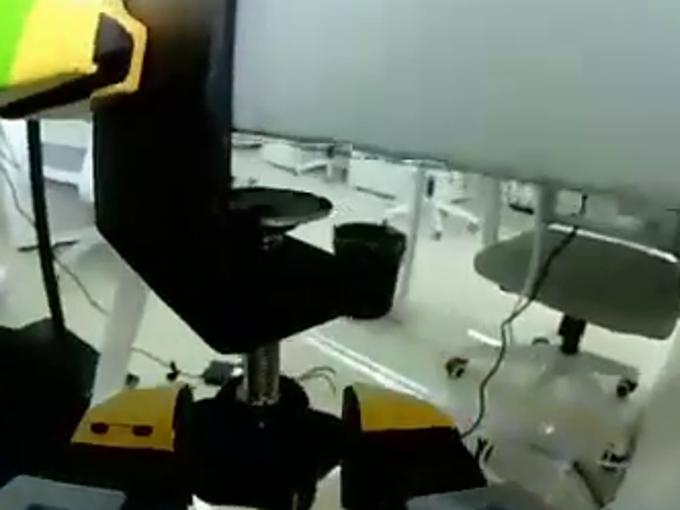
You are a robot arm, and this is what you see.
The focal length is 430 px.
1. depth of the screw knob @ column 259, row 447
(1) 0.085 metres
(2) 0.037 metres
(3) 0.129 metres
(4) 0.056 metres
1
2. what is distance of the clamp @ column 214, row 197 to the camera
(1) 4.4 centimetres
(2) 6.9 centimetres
1
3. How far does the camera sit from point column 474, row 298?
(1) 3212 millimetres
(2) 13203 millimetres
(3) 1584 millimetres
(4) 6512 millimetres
3
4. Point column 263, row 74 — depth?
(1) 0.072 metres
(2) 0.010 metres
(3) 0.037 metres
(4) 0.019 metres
3
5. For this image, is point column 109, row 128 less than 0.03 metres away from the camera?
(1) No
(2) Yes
1
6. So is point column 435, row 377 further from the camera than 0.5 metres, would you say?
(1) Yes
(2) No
1
